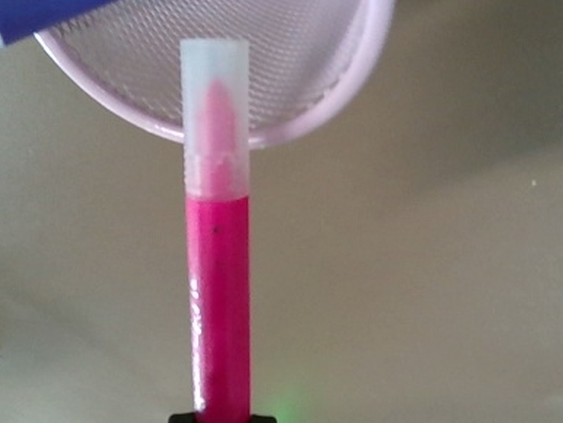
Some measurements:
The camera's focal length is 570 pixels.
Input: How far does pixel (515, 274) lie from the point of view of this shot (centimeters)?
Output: roughly 30.6 cm
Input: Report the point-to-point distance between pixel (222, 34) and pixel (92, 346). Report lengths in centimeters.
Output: roughly 40.5 cm
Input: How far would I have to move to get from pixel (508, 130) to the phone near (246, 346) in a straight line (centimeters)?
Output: No phone in view, so I can't say.
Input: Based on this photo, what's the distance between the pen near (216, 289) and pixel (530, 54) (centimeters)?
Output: roughly 15.9 cm
